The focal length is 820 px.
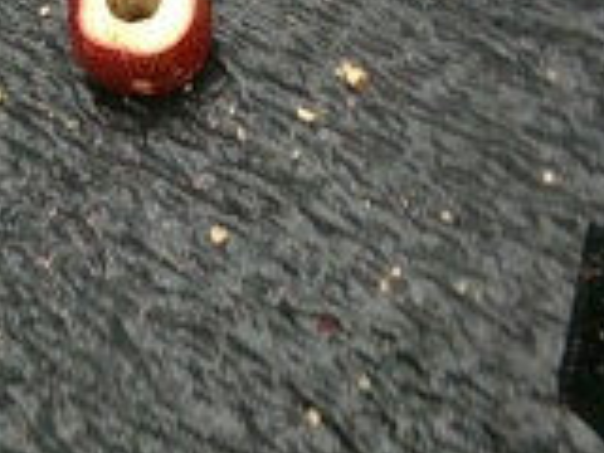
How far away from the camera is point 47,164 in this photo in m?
0.166

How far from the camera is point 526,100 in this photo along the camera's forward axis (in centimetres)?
16.6

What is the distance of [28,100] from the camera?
169mm

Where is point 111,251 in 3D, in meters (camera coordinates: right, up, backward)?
(-0.038, -0.005, -0.161)

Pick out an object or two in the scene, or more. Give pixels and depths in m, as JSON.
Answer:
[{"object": "round black plate", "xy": [383, 81], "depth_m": 0.171}]

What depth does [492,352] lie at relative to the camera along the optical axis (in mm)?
154

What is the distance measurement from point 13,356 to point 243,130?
0.065 m

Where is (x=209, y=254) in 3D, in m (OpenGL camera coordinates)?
(-0.019, -0.006, -0.161)

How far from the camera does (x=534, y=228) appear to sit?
0.524 ft

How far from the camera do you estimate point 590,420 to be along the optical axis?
0.103 meters

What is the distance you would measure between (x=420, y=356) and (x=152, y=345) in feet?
0.160

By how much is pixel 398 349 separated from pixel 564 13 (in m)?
0.072

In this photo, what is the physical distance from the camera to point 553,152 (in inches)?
6.41

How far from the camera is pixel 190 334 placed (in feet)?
0.514
